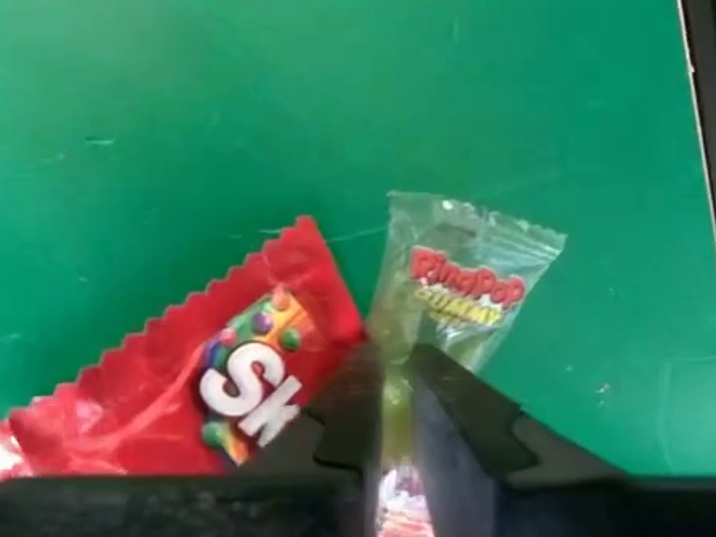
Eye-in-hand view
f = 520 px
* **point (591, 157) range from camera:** 11.8 cm
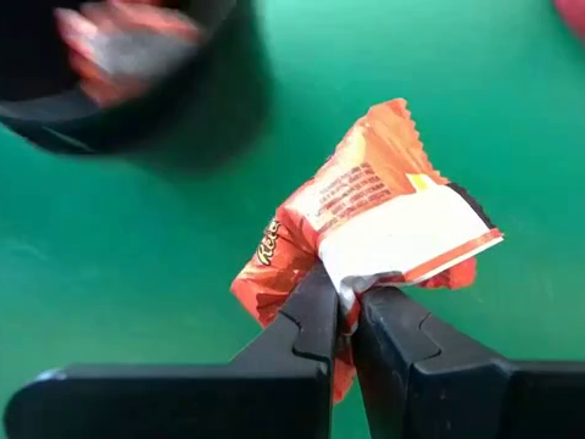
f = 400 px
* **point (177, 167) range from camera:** 26.3 cm
